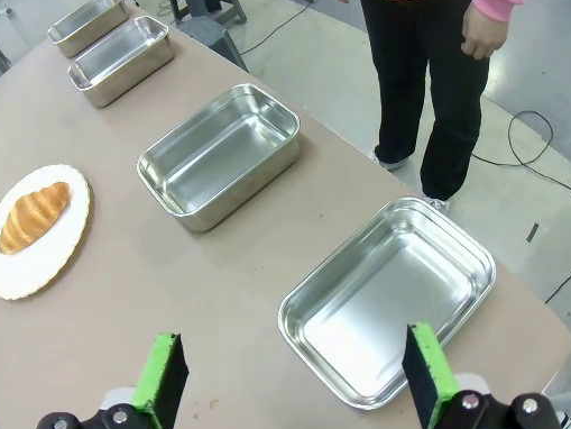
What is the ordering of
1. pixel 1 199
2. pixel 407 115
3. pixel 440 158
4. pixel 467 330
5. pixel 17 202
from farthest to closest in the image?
pixel 407 115, pixel 440 158, pixel 1 199, pixel 17 202, pixel 467 330

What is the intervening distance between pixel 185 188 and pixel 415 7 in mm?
651

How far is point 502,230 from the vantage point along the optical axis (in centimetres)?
132.6

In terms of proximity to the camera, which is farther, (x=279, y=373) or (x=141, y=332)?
(x=141, y=332)

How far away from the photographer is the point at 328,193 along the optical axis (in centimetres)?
46.4

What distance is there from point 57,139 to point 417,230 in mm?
592

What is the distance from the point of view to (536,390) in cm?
31.3

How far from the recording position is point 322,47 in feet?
6.634

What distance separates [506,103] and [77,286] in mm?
1821

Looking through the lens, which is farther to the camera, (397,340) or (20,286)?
(20,286)

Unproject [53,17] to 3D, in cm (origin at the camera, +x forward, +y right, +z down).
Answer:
(294.0, -208.0, -180.5)

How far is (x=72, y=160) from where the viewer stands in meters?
0.584

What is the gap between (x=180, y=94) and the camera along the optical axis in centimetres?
60.7

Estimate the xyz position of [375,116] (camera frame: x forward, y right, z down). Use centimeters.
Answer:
(171.1, 39.3, -43.0)

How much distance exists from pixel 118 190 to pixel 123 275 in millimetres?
134

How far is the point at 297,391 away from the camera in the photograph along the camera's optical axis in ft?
1.180

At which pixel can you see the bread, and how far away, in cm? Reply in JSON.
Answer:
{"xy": [33, 218], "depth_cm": 49.1}

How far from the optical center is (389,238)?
407 mm
